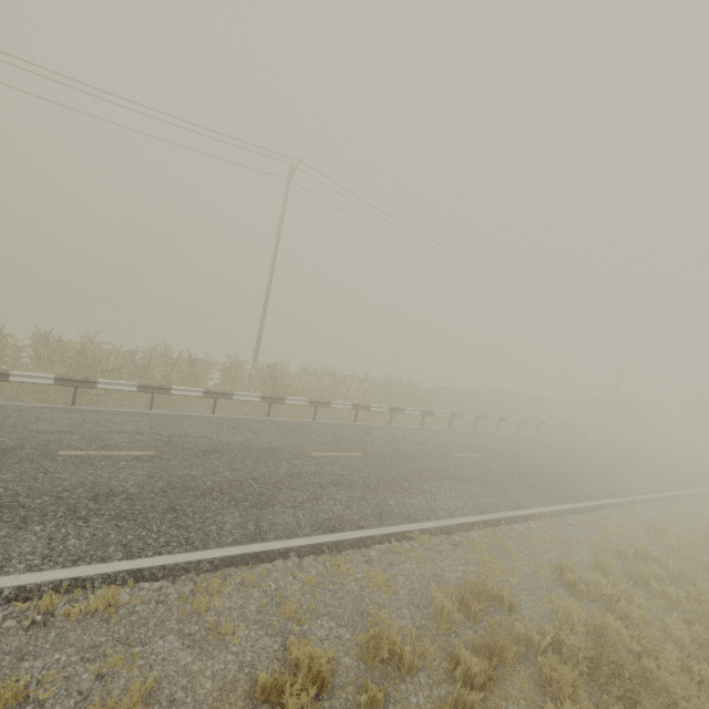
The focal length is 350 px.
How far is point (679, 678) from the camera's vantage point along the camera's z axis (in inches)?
200

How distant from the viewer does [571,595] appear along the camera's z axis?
22.6 feet

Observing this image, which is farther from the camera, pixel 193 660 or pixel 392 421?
pixel 392 421

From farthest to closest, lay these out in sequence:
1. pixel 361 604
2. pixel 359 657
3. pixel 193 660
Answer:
pixel 361 604
pixel 359 657
pixel 193 660

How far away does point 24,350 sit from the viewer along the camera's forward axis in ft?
45.3

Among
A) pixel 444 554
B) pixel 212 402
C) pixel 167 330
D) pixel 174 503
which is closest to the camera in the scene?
pixel 174 503

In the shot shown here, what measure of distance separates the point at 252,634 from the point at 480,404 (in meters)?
21.8

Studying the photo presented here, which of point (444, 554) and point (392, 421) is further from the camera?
point (392, 421)

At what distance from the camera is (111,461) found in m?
7.54

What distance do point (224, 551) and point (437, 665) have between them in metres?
3.51

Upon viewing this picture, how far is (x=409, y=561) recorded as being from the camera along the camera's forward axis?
683 cm

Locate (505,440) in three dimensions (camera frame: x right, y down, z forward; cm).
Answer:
(778, 442, 1823)

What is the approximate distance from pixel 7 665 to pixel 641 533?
14.3 meters

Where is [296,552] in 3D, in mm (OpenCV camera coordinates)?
(-1022, 3475, 6230)

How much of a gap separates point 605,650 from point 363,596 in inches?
138

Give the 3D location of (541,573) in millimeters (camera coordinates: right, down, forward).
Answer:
(3805, 4460, 7227)

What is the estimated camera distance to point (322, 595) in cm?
550

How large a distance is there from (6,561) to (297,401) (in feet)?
32.2

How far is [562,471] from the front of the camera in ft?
47.9

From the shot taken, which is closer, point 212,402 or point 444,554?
point 444,554

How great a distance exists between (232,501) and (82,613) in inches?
116

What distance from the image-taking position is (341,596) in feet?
18.2
